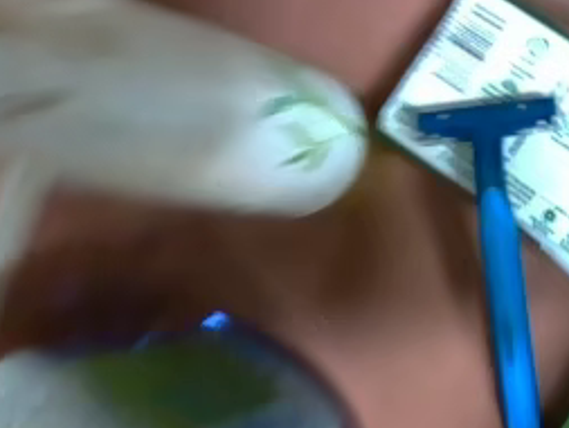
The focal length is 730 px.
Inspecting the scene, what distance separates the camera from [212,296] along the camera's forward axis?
0.279 m

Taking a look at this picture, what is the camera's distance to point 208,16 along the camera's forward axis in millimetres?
242

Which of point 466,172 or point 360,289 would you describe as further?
point 360,289

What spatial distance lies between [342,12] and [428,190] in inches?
2.75

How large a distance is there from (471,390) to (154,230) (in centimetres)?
12.5

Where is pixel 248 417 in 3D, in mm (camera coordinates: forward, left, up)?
(213, 9, -58)

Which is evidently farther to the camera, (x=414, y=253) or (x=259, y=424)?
(x=414, y=253)

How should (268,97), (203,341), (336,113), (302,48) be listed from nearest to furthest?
(268,97), (336,113), (203,341), (302,48)

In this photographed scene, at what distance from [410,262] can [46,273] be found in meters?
0.112

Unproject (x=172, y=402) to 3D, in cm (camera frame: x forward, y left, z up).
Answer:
(20.2, 2.9, -5.0)

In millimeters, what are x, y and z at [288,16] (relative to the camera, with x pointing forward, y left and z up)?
(268, -3, 70)

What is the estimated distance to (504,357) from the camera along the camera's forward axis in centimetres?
21.3

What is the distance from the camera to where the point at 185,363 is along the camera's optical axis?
0.222 metres

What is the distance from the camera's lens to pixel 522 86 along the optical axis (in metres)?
0.203

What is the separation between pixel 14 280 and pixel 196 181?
0.287 feet

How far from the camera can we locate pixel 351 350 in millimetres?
254

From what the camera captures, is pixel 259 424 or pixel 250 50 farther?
pixel 259 424

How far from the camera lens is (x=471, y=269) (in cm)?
23.6

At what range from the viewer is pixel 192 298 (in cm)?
28.3

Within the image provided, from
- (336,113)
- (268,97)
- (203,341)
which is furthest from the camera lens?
(203,341)

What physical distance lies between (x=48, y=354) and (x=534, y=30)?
0.158 m

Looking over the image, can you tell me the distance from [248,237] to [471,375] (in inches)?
3.69

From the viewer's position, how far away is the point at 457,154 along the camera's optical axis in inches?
8.37
